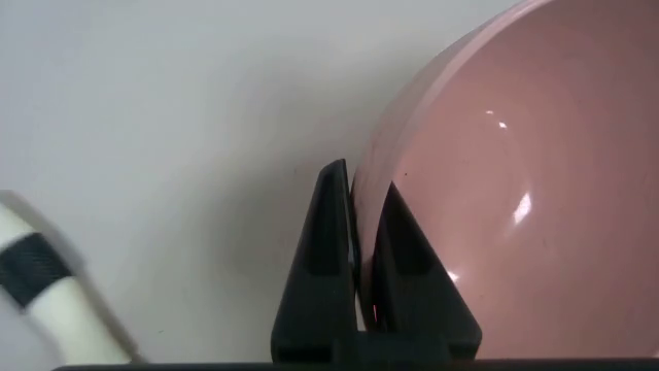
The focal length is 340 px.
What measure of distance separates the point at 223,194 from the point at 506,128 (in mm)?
145

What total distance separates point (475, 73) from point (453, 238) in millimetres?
69

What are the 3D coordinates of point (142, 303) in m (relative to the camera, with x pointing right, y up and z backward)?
(-0.095, -0.058, -0.169)

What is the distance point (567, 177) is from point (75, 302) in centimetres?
23.0

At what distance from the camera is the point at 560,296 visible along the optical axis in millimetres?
146

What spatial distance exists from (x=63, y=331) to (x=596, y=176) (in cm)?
24.5

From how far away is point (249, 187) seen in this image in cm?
19.2

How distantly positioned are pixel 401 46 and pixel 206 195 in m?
0.139

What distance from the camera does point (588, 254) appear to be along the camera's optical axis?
0.147m

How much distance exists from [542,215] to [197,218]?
17.3 cm

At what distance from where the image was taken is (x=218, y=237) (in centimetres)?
18.6

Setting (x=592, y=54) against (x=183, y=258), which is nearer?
(x=592, y=54)

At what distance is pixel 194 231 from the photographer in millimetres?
184

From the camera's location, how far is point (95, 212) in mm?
172

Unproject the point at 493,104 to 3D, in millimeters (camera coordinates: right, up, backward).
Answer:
(67, 35, -137)

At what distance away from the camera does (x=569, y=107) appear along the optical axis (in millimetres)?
137

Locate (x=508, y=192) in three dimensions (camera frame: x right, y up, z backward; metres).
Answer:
(0.080, -0.001, -0.151)

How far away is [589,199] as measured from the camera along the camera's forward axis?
14.7cm

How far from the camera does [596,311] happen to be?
0.139 m

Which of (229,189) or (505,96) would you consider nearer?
(505,96)
